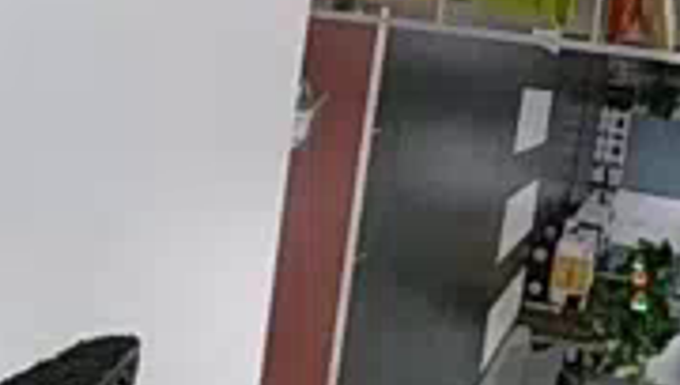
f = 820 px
Camera distance of the spot at pixel <417, 269>? Roughly is fine. Answer: The spot at pixel <417, 269> has a depth from the camera of 4.2 metres.
how far is the spot at pixel <417, 269> from the spot at pixel <644, 352> in real life
Roughly is fine. Answer: The distance separating the spot at pixel <644, 352> and the spot at pixel <417, 269> is roughly 5.2 metres.
Does the spot at pixel <651, 269> lie beyond 6 metres of the camera? Answer: Yes
does the spot at pixel <545, 167> sit further than 20 metres away from the lens Answer: No
